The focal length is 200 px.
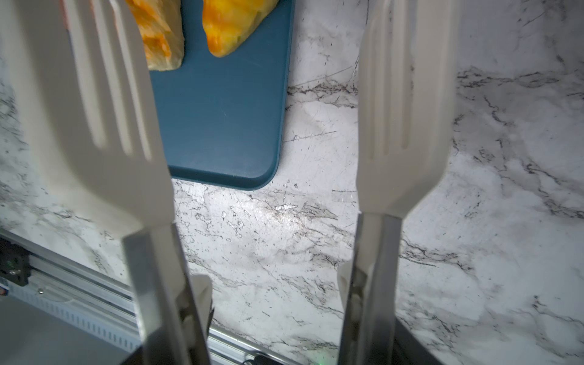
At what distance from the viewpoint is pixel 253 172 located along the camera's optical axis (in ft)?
0.72

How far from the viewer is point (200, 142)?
22.4cm

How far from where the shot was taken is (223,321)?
29.0 cm

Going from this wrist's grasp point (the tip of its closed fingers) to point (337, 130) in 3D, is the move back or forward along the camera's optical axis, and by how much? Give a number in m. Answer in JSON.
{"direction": "forward", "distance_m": 0.103}

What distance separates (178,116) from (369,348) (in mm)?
239

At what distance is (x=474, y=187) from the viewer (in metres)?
0.19

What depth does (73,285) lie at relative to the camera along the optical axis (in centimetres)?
33.8

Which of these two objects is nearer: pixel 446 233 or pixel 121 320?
pixel 446 233

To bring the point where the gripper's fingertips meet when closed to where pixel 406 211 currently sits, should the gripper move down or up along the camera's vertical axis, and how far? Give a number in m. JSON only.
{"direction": "up", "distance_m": 0.040}

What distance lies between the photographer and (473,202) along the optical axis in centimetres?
18.9

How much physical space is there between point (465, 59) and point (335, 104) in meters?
0.11

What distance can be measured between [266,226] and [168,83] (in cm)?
17.8

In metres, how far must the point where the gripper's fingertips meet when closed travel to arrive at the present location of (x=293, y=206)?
0.13

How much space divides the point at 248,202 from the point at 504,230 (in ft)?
0.83

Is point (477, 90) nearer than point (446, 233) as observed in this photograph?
Yes

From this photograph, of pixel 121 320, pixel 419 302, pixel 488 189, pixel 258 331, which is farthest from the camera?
pixel 121 320

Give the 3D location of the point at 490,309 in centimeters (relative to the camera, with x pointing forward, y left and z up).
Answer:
(21.1, -21.4, -12.9)

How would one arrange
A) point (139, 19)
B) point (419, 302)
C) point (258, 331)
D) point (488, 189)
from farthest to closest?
point (258, 331) → point (419, 302) → point (488, 189) → point (139, 19)

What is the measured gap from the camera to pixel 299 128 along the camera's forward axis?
0.20m

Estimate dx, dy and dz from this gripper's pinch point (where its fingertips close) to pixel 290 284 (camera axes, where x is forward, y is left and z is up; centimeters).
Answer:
(15.8, -1.0, -7.6)

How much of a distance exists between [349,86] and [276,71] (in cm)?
6.9

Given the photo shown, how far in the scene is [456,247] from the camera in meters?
0.20

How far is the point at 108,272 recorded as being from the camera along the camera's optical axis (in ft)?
1.03

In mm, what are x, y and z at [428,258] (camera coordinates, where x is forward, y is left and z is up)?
(210, -150, -80)

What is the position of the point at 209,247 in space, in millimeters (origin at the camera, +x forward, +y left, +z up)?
(263, 95, -86)

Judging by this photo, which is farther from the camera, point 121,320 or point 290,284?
point 121,320
